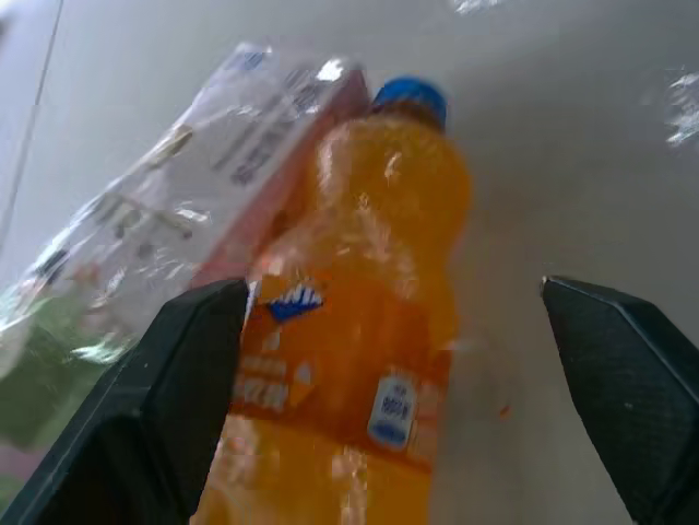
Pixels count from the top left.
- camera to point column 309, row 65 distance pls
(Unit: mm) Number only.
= 143
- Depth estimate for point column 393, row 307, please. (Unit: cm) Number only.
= 9.3
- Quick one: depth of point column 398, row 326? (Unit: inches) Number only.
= 3.6
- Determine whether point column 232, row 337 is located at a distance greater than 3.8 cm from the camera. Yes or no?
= Yes.
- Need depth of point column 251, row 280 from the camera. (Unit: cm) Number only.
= 10.2
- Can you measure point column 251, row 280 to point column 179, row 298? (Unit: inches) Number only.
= 0.8
